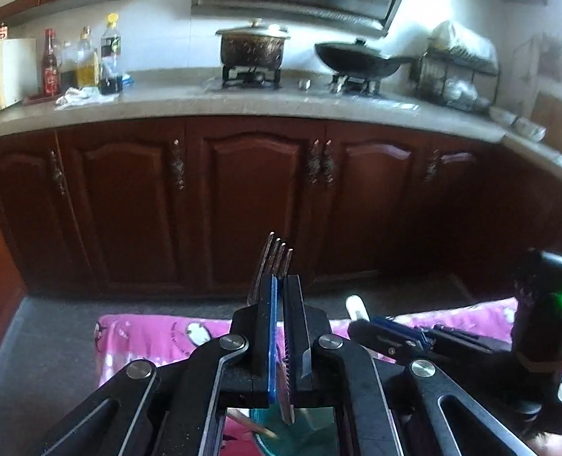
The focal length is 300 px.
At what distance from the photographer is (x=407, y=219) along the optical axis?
107.6 cm

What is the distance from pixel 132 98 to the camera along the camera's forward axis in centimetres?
68.8

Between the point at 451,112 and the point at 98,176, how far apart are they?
1.324 m

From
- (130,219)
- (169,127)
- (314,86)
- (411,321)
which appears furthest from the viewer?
(314,86)

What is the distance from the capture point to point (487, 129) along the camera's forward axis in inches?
35.38

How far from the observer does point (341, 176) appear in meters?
0.922

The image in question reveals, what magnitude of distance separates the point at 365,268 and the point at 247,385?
117.8 centimetres

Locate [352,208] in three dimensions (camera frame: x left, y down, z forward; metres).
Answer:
(-0.246, -0.064, 1.002)

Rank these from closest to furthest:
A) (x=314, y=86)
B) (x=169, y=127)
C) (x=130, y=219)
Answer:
(x=169, y=127)
(x=130, y=219)
(x=314, y=86)

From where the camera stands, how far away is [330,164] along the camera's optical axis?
35.01 inches

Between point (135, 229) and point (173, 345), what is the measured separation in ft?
2.048

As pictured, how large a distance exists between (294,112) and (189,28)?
0.725 metres

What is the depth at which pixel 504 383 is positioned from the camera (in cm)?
11.5

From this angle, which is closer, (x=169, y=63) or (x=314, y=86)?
(x=314, y=86)

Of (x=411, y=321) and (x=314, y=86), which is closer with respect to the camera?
(x=411, y=321)

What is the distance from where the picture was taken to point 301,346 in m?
0.085

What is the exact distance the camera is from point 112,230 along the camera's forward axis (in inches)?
34.41

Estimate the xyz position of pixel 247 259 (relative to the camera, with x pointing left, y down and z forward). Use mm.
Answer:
(117, 110, 1046)

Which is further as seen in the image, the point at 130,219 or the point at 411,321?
the point at 130,219

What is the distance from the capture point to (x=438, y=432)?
46mm

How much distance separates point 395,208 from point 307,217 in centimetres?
33.7

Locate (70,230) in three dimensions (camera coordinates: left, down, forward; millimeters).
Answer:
(717, 16, 836)

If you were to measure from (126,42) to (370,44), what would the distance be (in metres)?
1.118
